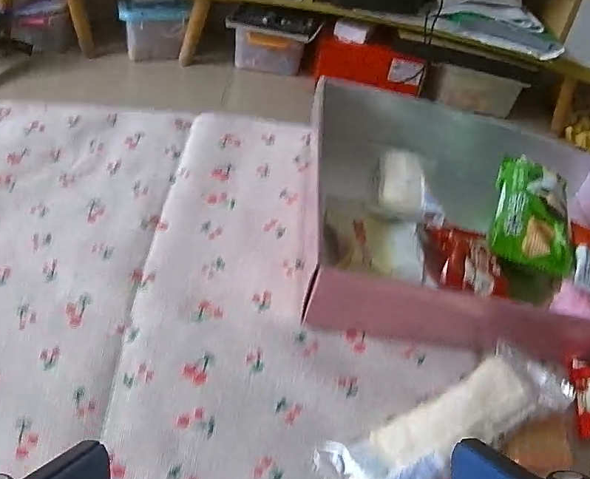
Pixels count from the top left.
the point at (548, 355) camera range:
29.4 cm
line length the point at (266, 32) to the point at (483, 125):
76.5 cm
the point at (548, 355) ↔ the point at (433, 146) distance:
19.4 cm
